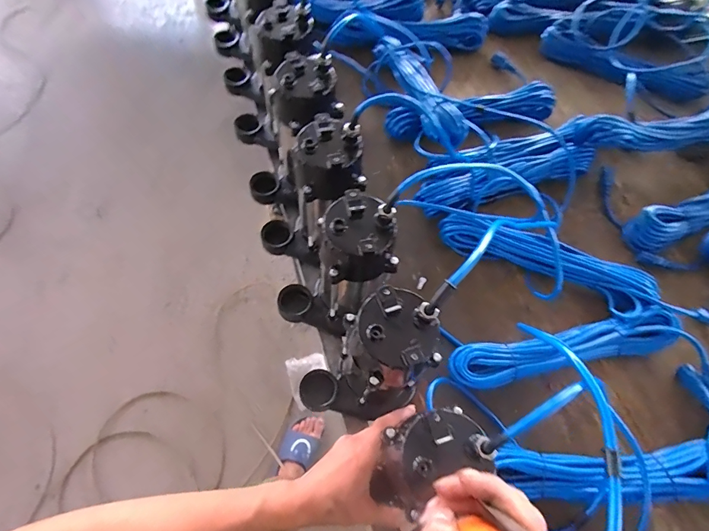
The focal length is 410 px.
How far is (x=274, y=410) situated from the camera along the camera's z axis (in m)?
1.366

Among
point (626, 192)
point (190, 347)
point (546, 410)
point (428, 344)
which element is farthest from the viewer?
point (190, 347)

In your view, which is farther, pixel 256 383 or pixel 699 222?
pixel 256 383

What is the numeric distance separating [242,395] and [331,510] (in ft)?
3.447

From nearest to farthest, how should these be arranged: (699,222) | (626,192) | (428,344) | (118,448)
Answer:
1. (428,344)
2. (699,222)
3. (626,192)
4. (118,448)

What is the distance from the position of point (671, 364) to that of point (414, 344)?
524 millimetres

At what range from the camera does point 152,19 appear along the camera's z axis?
7.441 feet

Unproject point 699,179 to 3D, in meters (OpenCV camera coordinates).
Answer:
(0.706, -0.177, 0.873)

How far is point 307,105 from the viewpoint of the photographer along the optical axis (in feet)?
1.900

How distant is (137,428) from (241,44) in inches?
46.85

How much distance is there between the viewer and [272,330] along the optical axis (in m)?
1.452

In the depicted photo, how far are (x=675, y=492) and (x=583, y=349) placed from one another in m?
0.197

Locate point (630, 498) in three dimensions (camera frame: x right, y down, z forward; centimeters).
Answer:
(36.1, 30.7, 55.5)

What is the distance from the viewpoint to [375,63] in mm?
899

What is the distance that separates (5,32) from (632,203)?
261.5cm

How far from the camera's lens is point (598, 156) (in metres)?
0.849

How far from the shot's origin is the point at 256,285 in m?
1.501

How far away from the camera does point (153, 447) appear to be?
52.39 inches

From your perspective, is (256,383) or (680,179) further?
(256,383)

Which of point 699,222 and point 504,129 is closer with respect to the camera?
point 699,222

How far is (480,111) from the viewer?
0.849 meters

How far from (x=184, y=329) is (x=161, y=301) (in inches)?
5.43

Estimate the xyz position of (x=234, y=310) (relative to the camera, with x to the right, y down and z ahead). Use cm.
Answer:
(-43.7, 16.4, 147.3)
